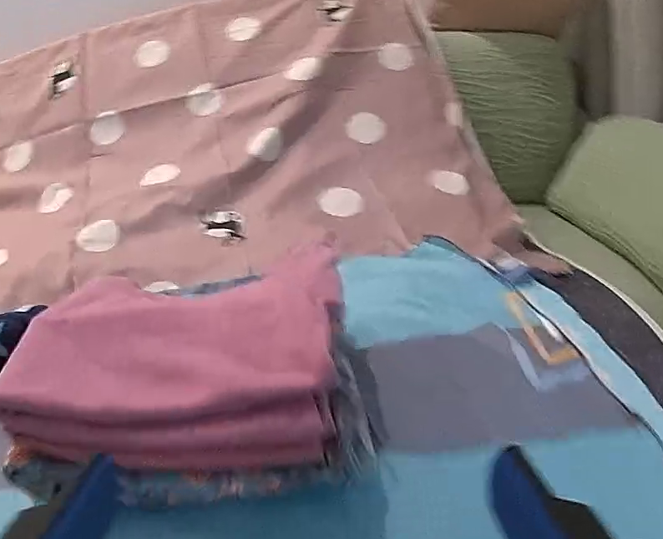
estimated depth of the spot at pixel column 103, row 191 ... 33.8 inches
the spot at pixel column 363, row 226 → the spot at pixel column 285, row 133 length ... 10.0 inches
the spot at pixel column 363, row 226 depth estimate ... 32.4 inches
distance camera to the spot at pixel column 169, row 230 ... 31.3 inches
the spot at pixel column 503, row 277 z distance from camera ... 24.5 inches
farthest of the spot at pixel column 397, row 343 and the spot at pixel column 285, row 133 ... the spot at pixel column 285, row 133
